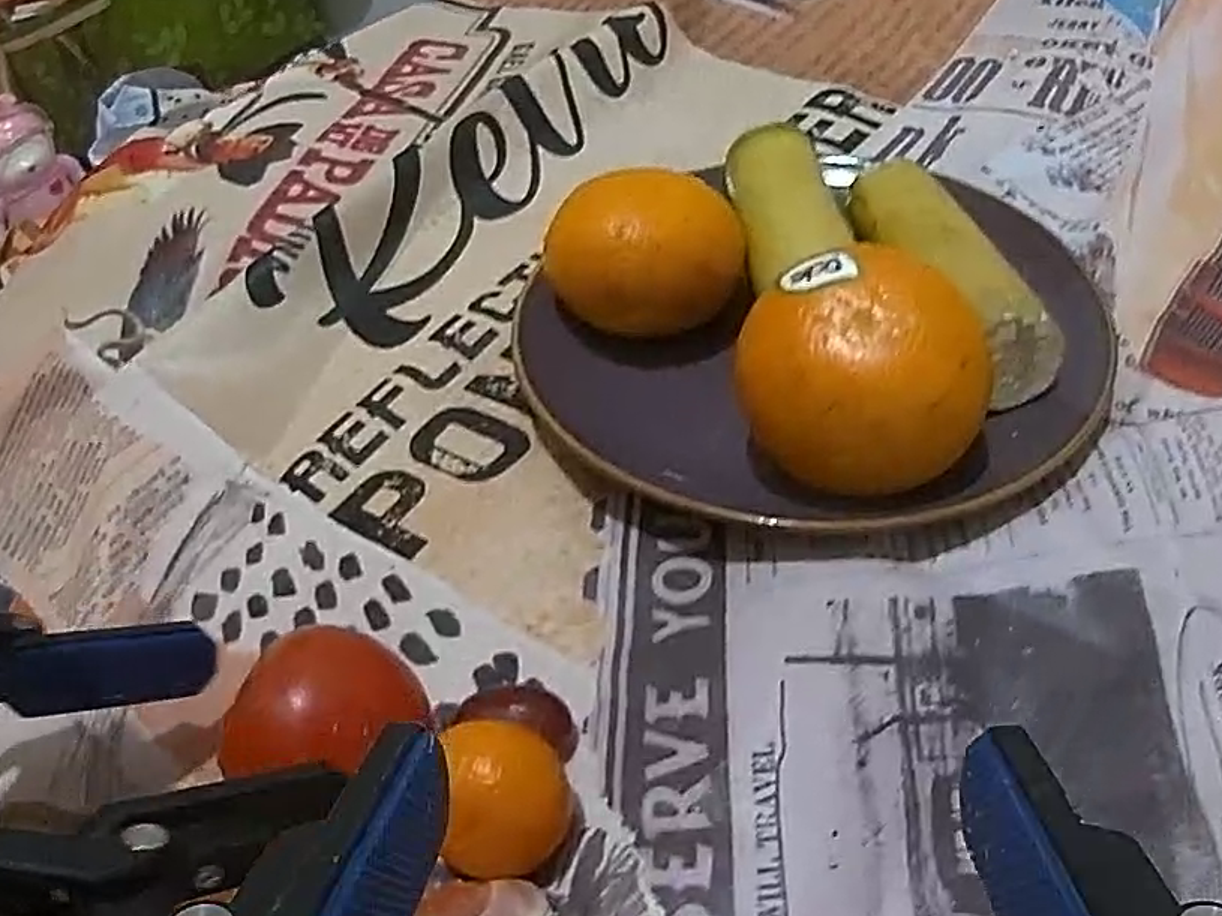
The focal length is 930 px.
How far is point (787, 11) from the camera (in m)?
0.485
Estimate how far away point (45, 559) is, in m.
0.258
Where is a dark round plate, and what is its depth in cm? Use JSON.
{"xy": [646, 419], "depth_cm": 27.6}
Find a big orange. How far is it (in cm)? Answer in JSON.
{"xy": [862, 378], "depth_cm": 21.5}
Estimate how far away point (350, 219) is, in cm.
34.5
